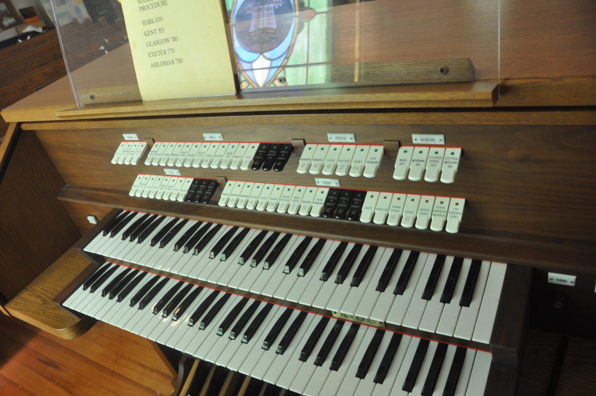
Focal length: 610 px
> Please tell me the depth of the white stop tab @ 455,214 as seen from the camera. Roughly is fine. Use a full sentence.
The white stop tab @ 455,214 appears at a camera distance of 76 centimeters.
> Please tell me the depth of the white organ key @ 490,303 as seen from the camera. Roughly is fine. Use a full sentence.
The white organ key @ 490,303 appears at a camera distance of 73 centimeters.
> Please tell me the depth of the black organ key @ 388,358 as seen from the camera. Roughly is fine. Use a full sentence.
The black organ key @ 388,358 appears at a camera distance of 77 centimeters.
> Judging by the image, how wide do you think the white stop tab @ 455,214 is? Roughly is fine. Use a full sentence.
From the image, the width of the white stop tab @ 455,214 is estimated at 2 centimeters.
